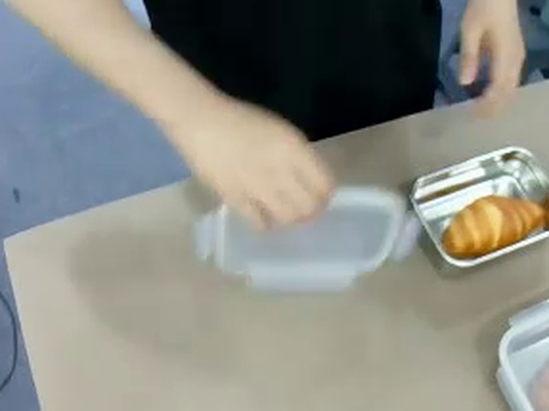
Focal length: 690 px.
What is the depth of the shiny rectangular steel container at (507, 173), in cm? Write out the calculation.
Physical size: about 12.6 cm
Opposite edges: (471, 159), (508, 253)
Size in the image = sqrt((508 - 471)^2 + (253 - 159)^2) = 101 px
Distance from the camera = focal length * physical size / size in the image = 690 * 12.6 / 101 = 86.1 cm
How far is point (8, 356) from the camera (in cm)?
163.4
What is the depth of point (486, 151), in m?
0.92
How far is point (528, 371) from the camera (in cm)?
78.0
